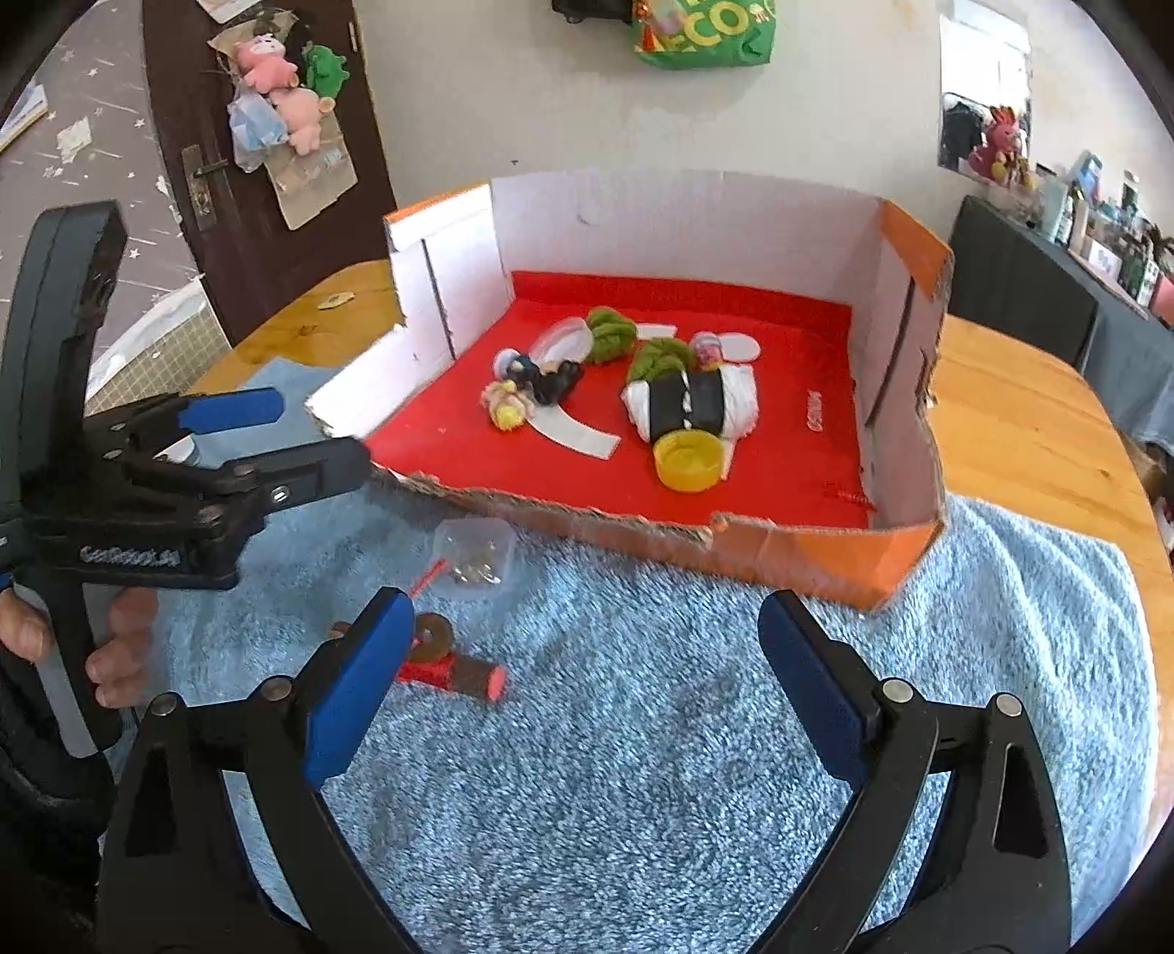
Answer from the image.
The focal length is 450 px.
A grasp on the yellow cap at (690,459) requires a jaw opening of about 3.0cm.
